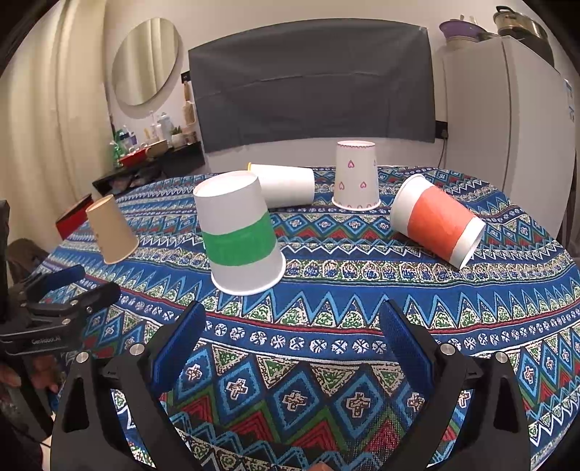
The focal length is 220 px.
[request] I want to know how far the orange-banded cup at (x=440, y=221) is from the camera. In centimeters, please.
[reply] 17.0 cm
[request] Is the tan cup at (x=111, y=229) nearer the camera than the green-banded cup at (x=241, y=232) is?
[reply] no
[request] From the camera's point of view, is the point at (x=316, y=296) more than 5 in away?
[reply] yes
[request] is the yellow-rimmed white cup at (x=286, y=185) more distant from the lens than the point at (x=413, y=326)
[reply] yes
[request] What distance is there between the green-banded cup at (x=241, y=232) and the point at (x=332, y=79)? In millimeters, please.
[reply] 949 mm
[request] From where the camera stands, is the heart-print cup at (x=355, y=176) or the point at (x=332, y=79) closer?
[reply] the heart-print cup at (x=355, y=176)
